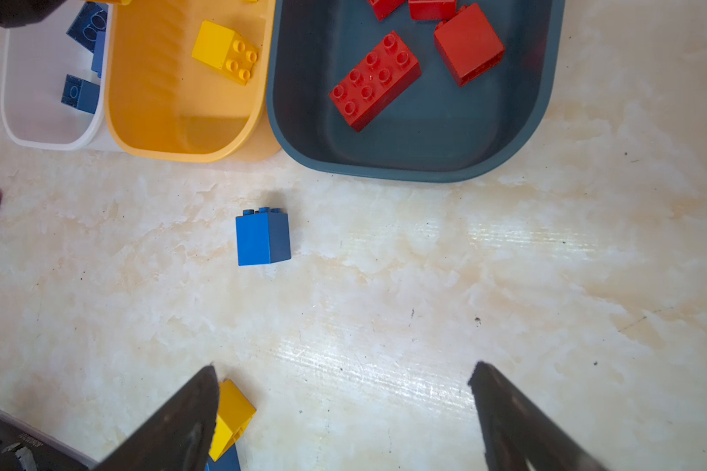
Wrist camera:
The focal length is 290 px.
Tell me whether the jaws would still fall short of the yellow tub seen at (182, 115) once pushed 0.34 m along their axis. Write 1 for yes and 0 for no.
0

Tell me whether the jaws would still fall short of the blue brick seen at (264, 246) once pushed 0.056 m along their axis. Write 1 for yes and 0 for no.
1

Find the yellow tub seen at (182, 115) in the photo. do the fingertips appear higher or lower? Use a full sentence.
In the photo, the fingertips appear lower than the yellow tub seen at (182, 115).

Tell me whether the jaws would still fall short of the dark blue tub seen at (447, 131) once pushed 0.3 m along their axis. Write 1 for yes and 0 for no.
0

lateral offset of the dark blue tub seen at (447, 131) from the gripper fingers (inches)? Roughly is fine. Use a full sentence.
Centering the tool tip on the dark blue tub seen at (447, 131) calls for a sideways translation of 3 in right.

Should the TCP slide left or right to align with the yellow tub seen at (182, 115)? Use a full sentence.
In this image, the yellow tub seen at (182, 115) sits on the gripper's left.

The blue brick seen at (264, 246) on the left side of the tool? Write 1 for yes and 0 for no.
1

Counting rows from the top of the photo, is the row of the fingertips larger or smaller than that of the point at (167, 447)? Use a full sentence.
The row number is smaller for the fingertips.

